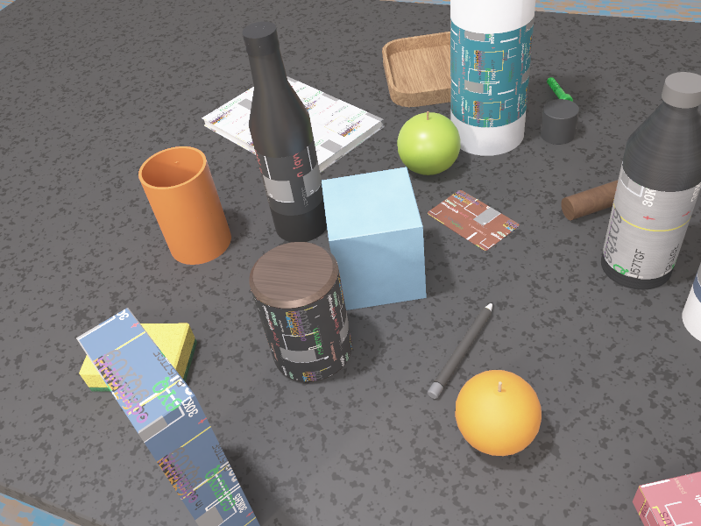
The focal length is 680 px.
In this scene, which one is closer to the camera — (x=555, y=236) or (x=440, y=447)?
(x=440, y=447)

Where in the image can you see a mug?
(186, 204)

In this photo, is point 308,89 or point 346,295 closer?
point 346,295

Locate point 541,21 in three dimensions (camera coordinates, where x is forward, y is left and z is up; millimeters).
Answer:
(1008, -283, 359)

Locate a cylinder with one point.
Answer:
(559, 121)

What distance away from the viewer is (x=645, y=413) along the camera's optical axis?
0.550m

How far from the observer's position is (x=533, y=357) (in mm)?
600

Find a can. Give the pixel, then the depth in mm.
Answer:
[302,310], 534 mm

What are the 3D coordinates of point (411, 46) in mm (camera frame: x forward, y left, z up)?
(982, -88, 314)

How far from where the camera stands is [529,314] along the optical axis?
0.633 meters

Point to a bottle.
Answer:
(283, 141)

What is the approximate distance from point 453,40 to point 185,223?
1.134 feet

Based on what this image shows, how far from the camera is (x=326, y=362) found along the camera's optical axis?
589 mm

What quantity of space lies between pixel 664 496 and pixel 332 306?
278 millimetres

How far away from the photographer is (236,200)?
798 millimetres

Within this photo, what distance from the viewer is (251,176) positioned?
0.826 m

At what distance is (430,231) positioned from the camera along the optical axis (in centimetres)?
72.4

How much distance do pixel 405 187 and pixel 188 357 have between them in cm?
25.6

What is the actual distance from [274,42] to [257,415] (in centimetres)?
32.5

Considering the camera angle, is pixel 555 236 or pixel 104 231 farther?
pixel 104 231

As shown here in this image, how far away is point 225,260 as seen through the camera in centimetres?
72.9
